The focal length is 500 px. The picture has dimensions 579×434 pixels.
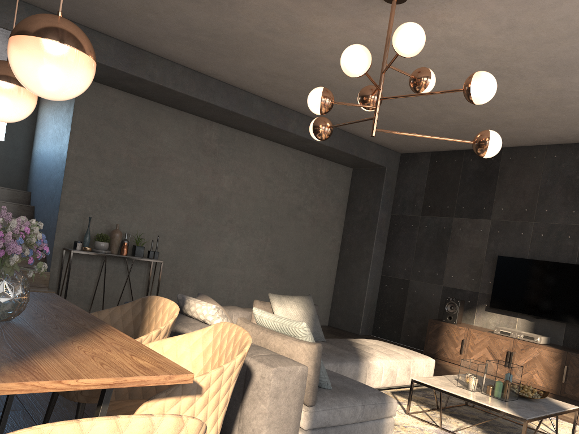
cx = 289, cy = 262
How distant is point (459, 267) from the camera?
723 centimetres

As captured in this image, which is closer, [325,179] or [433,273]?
[433,273]

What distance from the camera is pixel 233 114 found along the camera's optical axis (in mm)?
6239

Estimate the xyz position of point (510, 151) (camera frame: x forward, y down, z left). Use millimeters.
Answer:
(6830, -1519, -3020)

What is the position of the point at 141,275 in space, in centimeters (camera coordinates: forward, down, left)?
(638, 16, 189)

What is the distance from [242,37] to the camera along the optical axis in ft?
15.1

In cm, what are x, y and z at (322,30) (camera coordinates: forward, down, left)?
(420, -196, -27)

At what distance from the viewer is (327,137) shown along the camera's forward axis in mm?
3974

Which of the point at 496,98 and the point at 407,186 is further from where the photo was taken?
the point at 407,186

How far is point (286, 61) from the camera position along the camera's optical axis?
5013 millimetres

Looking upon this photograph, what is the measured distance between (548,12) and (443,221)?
14.0ft

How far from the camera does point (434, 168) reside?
7721 millimetres

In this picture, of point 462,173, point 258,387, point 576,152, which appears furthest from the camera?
point 462,173

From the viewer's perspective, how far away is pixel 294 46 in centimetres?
463

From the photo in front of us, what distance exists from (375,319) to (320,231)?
5.62 ft

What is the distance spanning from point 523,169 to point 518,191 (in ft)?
0.95

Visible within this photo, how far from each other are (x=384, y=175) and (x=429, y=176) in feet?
2.32

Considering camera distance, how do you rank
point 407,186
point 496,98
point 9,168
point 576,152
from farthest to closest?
point 407,186
point 9,168
point 576,152
point 496,98

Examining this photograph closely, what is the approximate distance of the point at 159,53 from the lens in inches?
211

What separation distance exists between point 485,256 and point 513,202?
2.67 ft

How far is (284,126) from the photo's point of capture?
663cm

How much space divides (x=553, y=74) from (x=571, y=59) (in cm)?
34

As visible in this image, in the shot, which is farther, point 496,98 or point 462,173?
point 462,173
